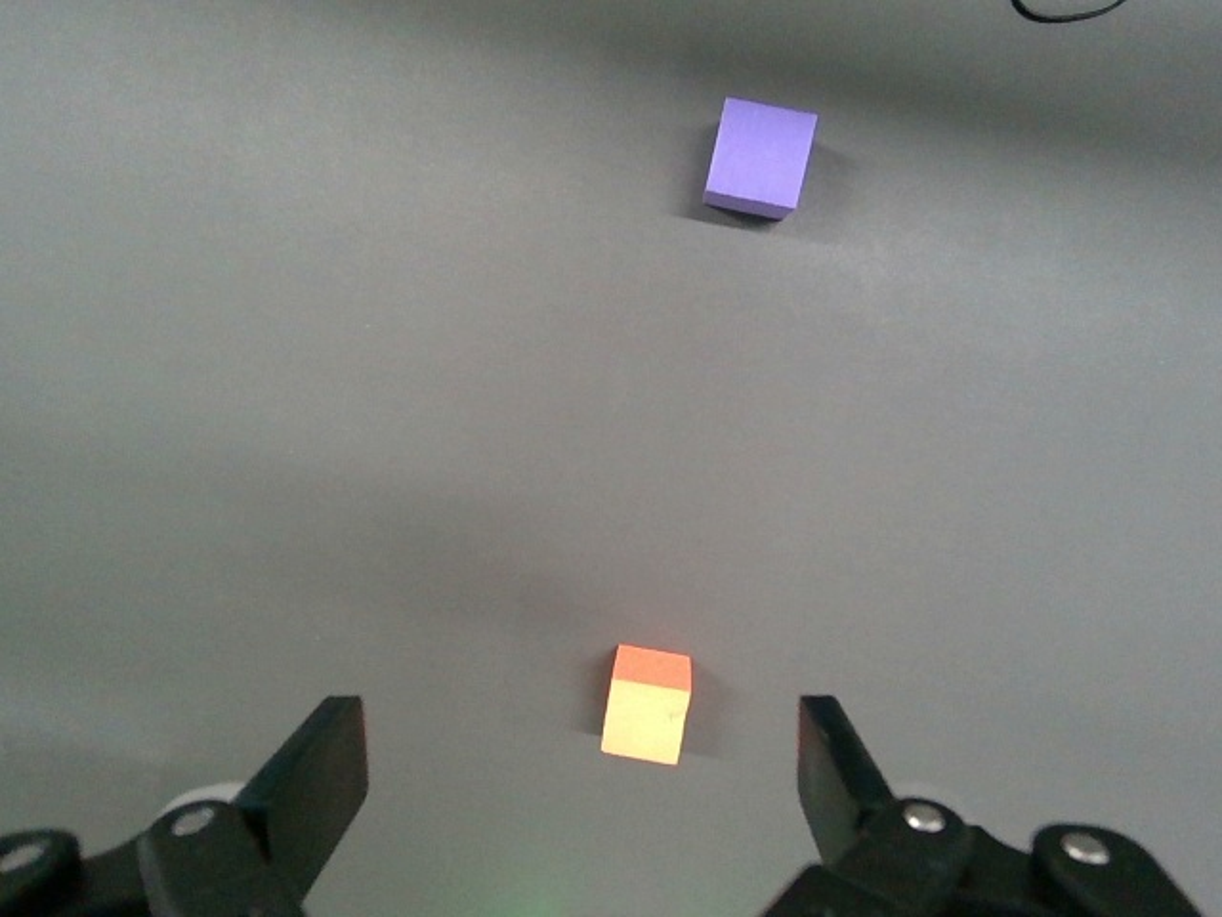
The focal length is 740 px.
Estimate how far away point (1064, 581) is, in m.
0.57
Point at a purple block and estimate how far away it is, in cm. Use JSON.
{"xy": [758, 157], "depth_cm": 48.2}
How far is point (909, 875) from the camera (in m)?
0.10
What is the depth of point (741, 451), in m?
0.58
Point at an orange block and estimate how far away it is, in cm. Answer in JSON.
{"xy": [648, 702], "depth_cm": 56.0}
